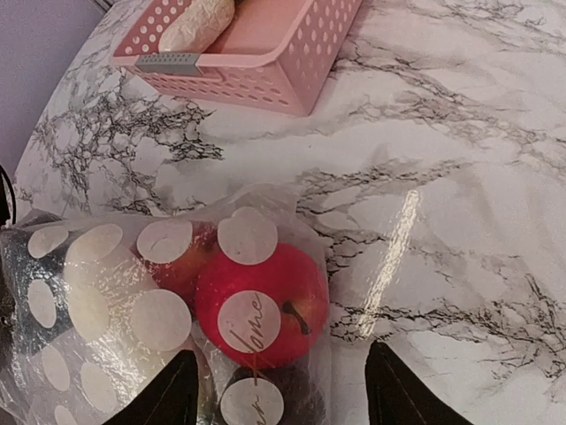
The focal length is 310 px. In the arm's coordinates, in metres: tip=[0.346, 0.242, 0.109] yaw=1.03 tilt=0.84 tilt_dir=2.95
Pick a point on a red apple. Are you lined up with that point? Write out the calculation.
Red apple: at (262, 312)
Where the gripper would land if lowered vertically: (336, 336)
Offset right in the image ~ -0.019 m
Offset up in the image ~ 0.018 m
Image right, in the arm's axes = (cos(yaw), sin(yaw)) = (cos(1.03), sin(1.03)) = (0.515, 0.857)
Image up, in the arm's axes = (-sin(yaw), cos(yaw)) = (-0.857, 0.515)
Move = offset right * image right + offset up * image up = -0.019 * (0.515, 0.857) + 0.018 * (-0.857, 0.515) = (-0.025, -0.007) m
Target = tip + move = (0.346, 0.242) + (-0.025, -0.007) = (0.321, 0.235) m
Distance to move = sqrt((-0.025)**2 + (-0.007)**2) = 0.026 m
Lined up (within 0.02 m)? 0.026 >= 0.02, so no
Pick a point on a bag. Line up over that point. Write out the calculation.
Bag: at (107, 296)
Where the gripper would land if lowered vertically: (336, 336)
Offset right in the image ~ -0.094 m
Offset up in the image ~ 0.022 m
Image right, in the arm's axes = (cos(yaw), sin(yaw)) = (cos(1.03), sin(1.03)) = (0.515, 0.857)
Image up, in the arm's axes = (-sin(yaw), cos(yaw)) = (-0.857, 0.515)
Move = offset right * image right + offset up * image up = -0.094 * (0.515, 0.857) + 0.022 * (-0.857, 0.515) = (-0.067, -0.069) m
Target = tip + move = (0.346, 0.242) + (-0.067, -0.069) = (0.279, 0.173) m
Distance to move = sqrt((-0.067)**2 + (-0.069)**2) = 0.096 m
Lined up before moving (within 0.02 m)? 0.096 >= 0.02, so no
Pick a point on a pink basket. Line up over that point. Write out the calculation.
Pink basket: at (271, 59)
Where the gripper would land if lowered vertically: (336, 336)
Offset right in the image ~ -0.009 m
Offset up in the image ~ 0.155 m
Image right, in the arm's axes = (cos(yaw), sin(yaw)) = (cos(1.03), sin(1.03)) = (0.515, 0.857)
Image up, in the arm's axes = (-sin(yaw), cos(yaw)) = (-0.857, 0.515)
Move = offset right * image right + offset up * image up = -0.009 * (0.515, 0.857) + 0.155 * (-0.857, 0.515) = (-0.137, 0.072) m
Target = tip + move = (0.346, 0.242) + (-0.137, 0.072) = (0.209, 0.314) m
Distance to move = sqrt((-0.137)**2 + 0.072**2) = 0.155 m
Lined up before moving (within 0.02 m)? 0.155 >= 0.02, so no
